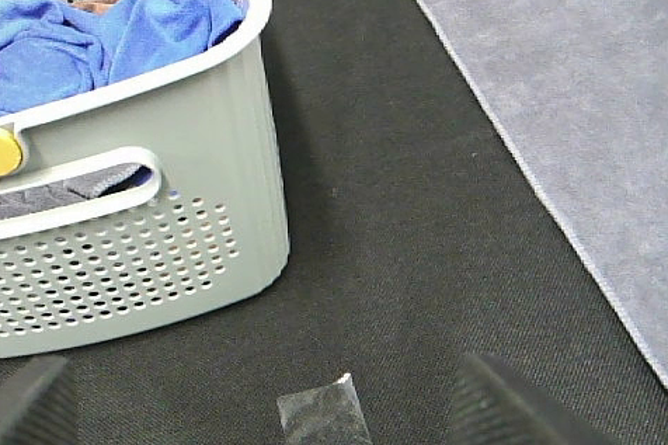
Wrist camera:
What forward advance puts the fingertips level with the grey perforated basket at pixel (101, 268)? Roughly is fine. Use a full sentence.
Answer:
The fingertips would draw level with the grey perforated basket after a forward move of 24 centimetres.
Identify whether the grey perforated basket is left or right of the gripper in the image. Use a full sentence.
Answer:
For alignment with the grey perforated basket, the direction of travel is left.
